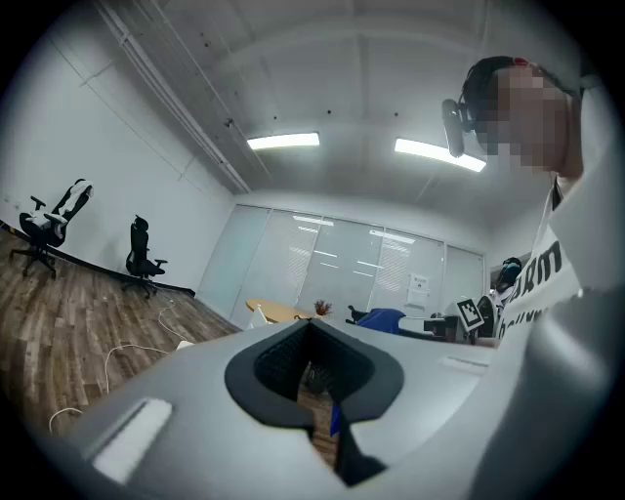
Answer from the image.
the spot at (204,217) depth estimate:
2.78 m
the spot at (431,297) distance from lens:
1.82 m
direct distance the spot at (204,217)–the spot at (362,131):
3.53 m
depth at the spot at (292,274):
2.45 m
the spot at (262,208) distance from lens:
3.13 m
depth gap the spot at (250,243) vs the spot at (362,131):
0.80 m
